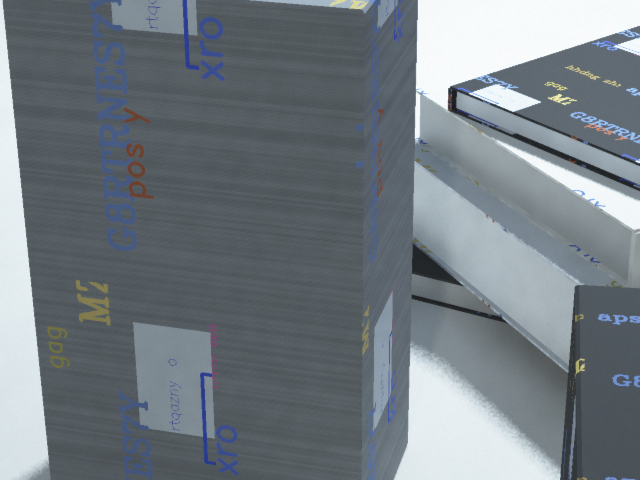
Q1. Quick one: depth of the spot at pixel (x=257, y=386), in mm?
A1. 425 mm.

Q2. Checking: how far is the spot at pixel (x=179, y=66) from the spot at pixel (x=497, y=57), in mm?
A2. 439 mm.

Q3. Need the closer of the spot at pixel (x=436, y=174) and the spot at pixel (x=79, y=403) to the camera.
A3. The spot at pixel (x=79, y=403).

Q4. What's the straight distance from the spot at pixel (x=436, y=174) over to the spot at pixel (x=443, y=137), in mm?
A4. 18 mm.

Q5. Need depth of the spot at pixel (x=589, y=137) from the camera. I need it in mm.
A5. 520 mm.

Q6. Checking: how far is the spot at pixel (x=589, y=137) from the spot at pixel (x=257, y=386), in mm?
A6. 160 mm.

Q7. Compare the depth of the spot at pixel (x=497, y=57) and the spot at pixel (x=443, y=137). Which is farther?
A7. The spot at pixel (x=497, y=57).

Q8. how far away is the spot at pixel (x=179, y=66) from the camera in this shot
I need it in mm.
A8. 388 mm.

